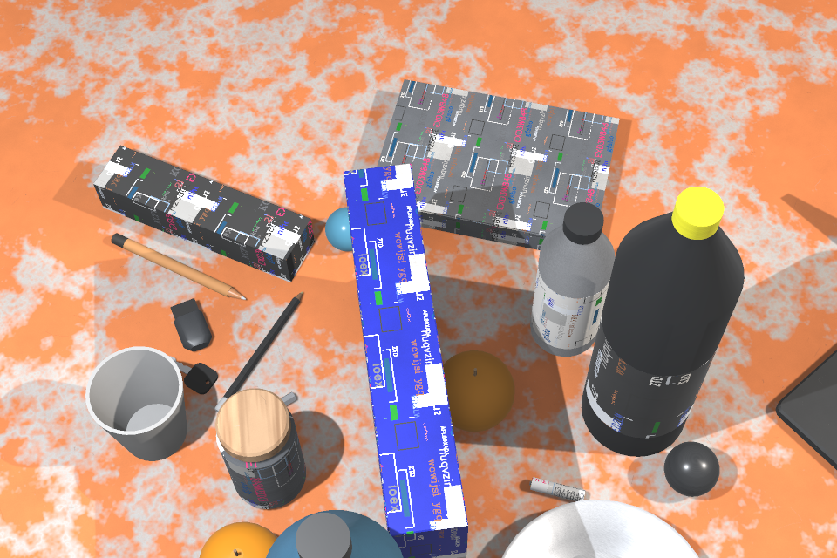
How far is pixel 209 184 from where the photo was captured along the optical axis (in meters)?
1.123

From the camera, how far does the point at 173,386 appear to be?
1.019 meters

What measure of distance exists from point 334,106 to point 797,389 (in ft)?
1.661

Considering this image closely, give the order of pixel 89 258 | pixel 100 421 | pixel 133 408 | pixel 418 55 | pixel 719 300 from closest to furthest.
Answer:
pixel 719 300
pixel 100 421
pixel 133 408
pixel 89 258
pixel 418 55

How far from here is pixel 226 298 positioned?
1111 millimetres

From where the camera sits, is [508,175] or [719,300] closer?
[719,300]

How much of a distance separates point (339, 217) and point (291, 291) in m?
0.079

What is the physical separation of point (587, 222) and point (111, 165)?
17.95 inches

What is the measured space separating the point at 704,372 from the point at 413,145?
37.4cm

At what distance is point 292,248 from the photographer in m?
1.089

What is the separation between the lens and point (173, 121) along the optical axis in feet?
3.968

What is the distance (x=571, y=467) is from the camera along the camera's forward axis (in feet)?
3.369

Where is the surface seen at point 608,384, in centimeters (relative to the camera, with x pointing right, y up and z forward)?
(14.4, -8.0, 95.0)

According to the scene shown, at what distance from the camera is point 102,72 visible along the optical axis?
4.071 feet

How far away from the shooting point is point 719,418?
1047mm

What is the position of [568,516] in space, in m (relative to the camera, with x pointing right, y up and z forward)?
(0.118, -0.188, 0.986)

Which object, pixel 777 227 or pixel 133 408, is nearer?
pixel 133 408
